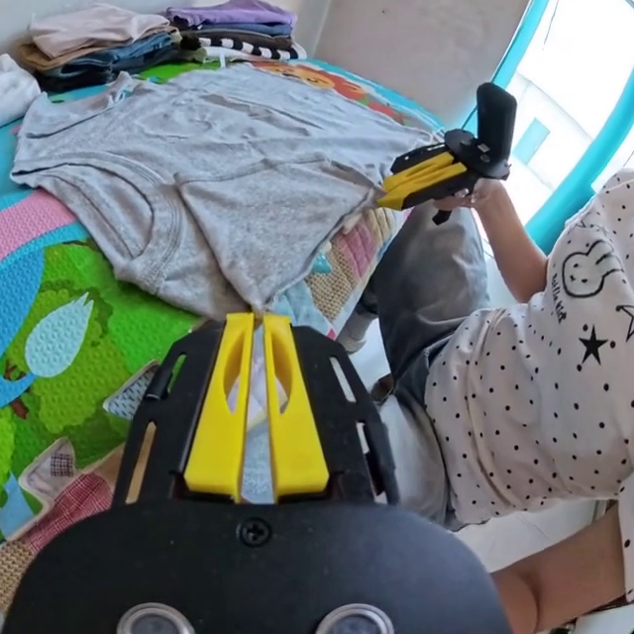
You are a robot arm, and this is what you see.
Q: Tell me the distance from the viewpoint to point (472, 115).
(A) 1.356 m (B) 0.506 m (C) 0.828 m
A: (A)
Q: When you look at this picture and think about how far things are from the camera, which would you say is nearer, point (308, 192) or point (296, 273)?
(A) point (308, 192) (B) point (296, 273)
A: (B)
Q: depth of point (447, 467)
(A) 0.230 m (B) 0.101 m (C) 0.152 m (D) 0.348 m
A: (D)
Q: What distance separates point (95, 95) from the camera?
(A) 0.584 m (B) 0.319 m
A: (B)
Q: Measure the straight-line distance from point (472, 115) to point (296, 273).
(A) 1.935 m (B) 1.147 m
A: (A)
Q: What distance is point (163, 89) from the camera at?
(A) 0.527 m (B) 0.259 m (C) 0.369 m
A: (C)
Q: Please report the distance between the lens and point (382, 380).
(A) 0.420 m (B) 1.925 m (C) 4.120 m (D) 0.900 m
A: (D)
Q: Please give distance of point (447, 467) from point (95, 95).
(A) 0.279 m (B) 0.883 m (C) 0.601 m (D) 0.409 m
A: (B)
